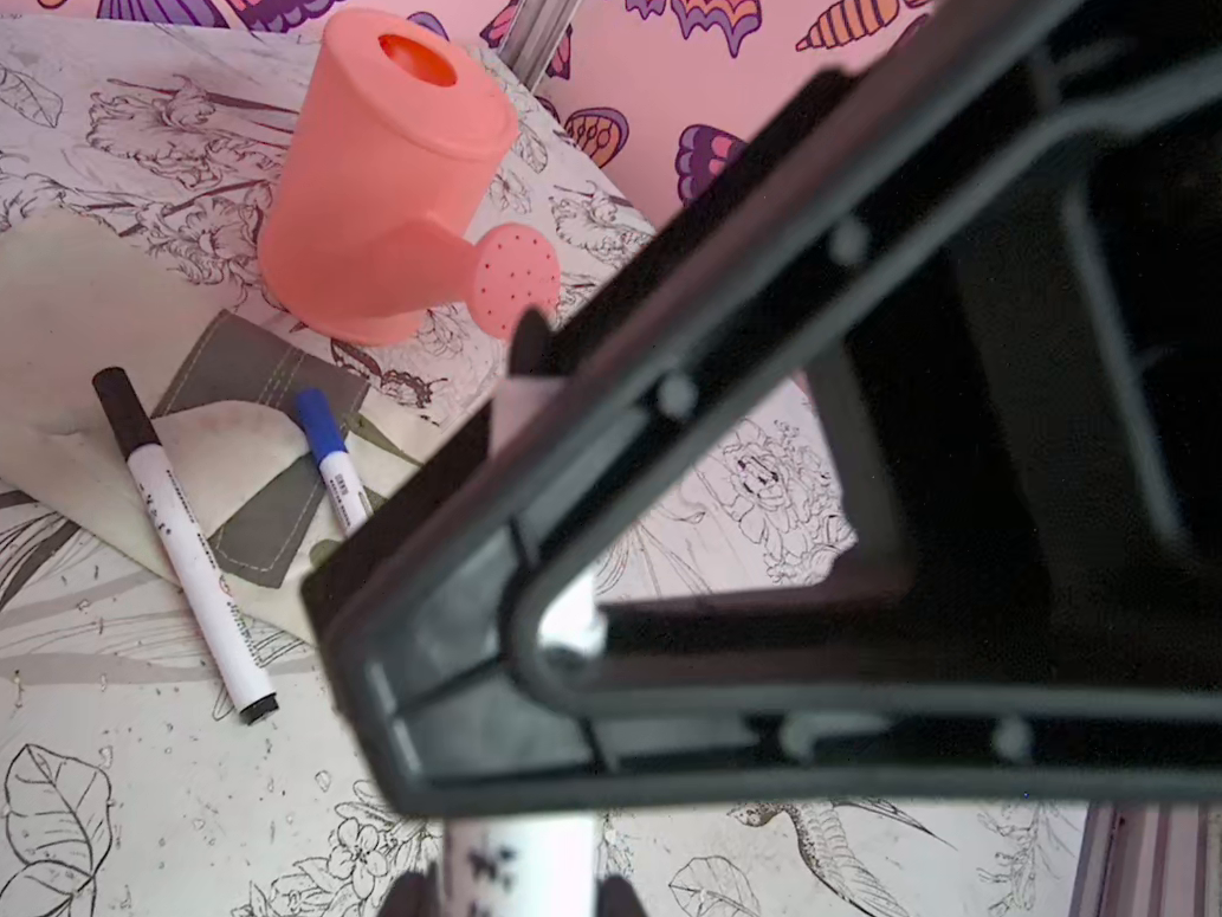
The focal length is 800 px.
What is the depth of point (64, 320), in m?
0.329
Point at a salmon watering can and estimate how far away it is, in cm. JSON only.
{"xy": [392, 189], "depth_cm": 35.3}
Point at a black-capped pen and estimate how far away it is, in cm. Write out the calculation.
Location: (187, 548)
Edges: (104, 370), (261, 716)
Span in the image = √((261 - 104)² + (716 - 370)²) = 380 px
True span ≈ 13.6 cm
Depth = focal length × true span / span in the image = 800 × 13.6 / 380 = 28.6 cm
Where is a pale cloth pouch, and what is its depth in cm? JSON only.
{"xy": [10, 349], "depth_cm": 30.9}
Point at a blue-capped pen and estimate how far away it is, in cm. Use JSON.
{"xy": [335, 467], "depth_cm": 33.8}
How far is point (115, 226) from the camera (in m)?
0.383
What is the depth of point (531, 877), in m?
0.074
